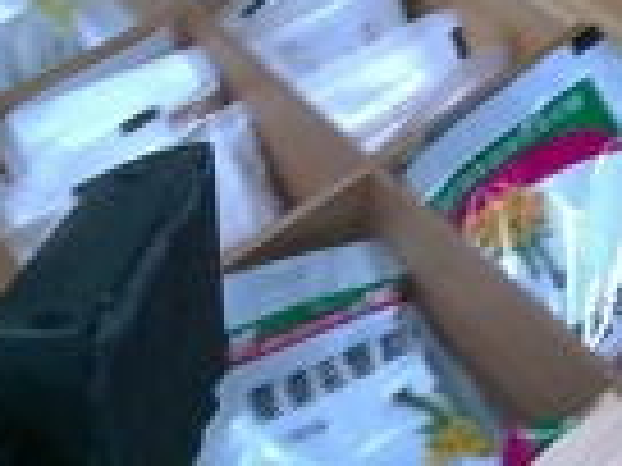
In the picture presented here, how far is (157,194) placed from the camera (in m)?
0.089

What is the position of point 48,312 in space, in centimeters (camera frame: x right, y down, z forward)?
(-1.8, 0.5, 7.1)

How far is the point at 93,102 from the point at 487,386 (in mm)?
111

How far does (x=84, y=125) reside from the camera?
23.4 cm

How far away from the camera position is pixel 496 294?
0.199m

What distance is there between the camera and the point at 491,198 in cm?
22.3

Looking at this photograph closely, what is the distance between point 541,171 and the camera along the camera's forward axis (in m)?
0.228

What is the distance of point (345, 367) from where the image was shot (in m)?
0.208

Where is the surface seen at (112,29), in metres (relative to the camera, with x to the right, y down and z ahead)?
(-0.053, -0.056, 0.273)

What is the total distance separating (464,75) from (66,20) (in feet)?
0.358

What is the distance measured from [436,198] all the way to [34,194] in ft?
0.291

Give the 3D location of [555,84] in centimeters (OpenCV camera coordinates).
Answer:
(5.9, -3.5, 23.0)

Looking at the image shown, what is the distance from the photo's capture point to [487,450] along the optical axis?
197 mm

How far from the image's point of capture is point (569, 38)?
23.4cm

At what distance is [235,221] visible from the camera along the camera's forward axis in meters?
0.241
